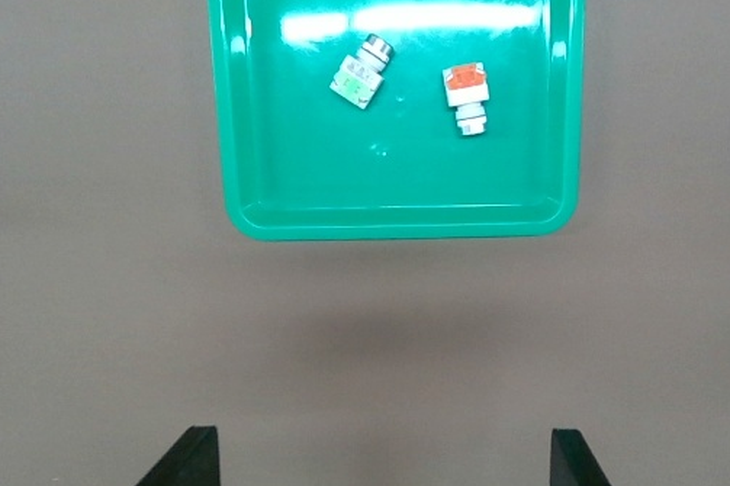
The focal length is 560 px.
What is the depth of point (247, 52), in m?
0.52
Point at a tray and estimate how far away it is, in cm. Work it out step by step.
Position in the image: (396, 222)
Endpoints: (215, 90), (582, 90)
Span in pixels = 582 - 215 = 367 px
Physical span: about 33.2 cm
Distance from the camera = focal length * physical span / span in pixels = 560 * 33.2 / 367 = 50.7 cm
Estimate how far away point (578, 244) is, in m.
0.57
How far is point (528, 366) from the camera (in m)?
0.60
